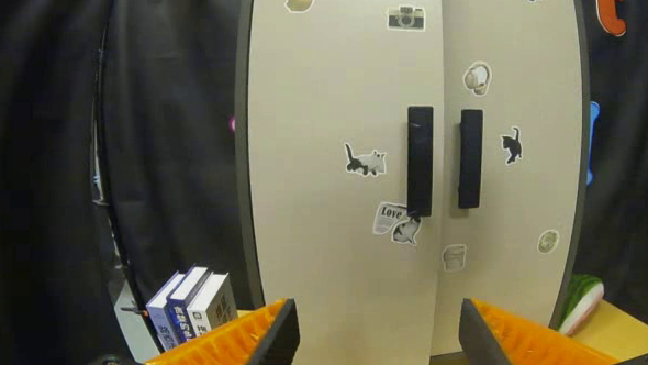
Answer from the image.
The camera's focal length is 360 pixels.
Between point (625, 254) and point (451, 302), the object deeper in the scene is point (625, 254).
From the lens, point (557, 189) is about 16.5 inches away.
From where the picture was taken, point (391, 99) is about 15.0 inches away.
Between point (152, 26) and point (356, 321), the one more in the foreground is point (356, 321).
The distance of point (451, 302) from point (557, 189) is about 9.5 inches.
From the viewpoint of this photo, point (110, 54) is 26.0 inches away.
Point (625, 254) and point (391, 99) are 42.2 inches apart.
